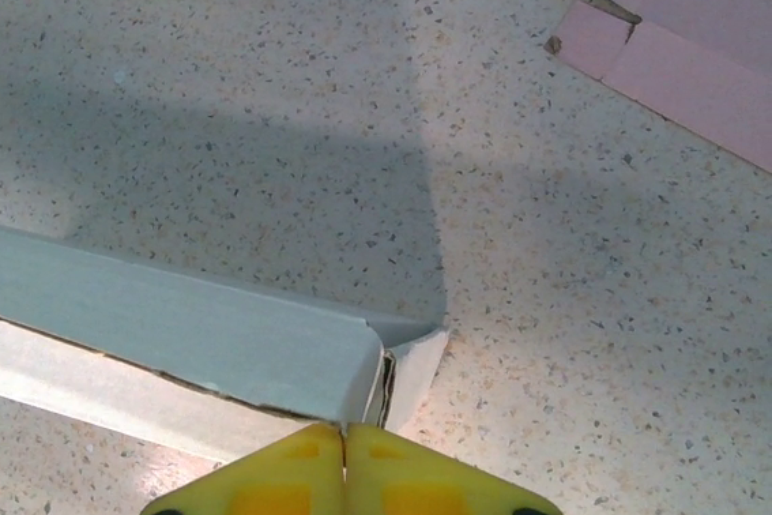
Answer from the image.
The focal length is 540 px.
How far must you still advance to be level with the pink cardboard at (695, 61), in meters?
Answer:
The pink cardboard at (695, 61): 0.152 meters.
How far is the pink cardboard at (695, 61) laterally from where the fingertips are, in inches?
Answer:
5.4 inches to the right.
